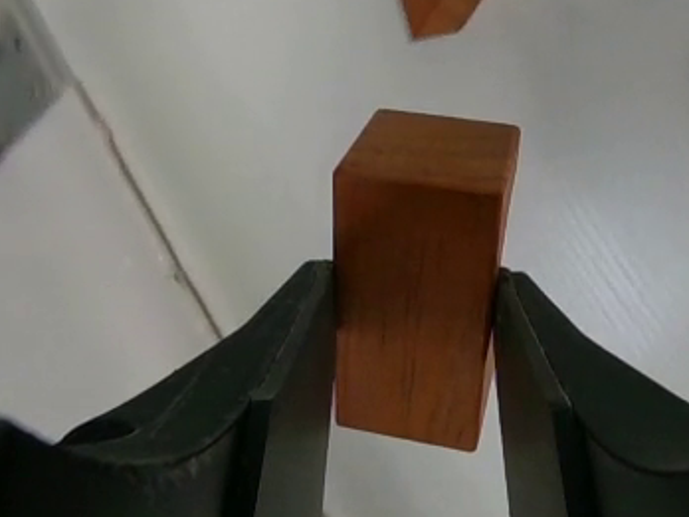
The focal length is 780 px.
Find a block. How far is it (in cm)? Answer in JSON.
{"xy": [422, 185], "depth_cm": 12.6}
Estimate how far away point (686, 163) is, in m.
0.29
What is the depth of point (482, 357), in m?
0.14
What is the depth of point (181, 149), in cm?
41.9
